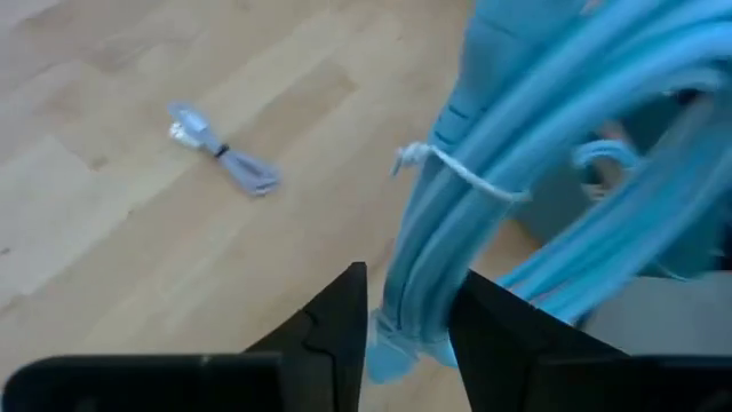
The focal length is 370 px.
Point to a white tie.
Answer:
(469,177)

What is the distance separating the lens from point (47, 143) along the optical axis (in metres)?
0.31

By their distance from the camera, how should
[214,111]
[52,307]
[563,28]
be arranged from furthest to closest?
[214,111] > [52,307] > [563,28]

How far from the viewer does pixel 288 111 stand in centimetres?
37.8

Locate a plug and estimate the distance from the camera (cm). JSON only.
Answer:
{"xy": [220, 153], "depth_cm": 34.2}

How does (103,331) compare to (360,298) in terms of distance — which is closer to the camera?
(360,298)

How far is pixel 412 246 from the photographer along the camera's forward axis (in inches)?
3.50

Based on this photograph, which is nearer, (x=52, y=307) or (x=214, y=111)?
(x=52, y=307)

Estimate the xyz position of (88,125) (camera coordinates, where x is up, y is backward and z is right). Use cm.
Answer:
(7.4, -31.8, -24.4)

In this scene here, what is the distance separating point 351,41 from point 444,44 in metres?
0.12

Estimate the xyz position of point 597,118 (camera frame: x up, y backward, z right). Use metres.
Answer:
(0.018, -0.071, 0.044)

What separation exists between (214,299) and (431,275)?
280 millimetres

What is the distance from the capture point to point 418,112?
1.399 feet

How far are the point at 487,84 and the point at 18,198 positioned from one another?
1.220 feet

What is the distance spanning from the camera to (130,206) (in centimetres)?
31.4

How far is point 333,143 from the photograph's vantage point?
0.39 metres

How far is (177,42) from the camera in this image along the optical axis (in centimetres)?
35.8

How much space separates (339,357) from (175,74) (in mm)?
373

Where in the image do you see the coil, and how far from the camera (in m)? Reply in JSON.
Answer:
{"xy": [411, 280], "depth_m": 0.092}

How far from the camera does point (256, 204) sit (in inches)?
13.69
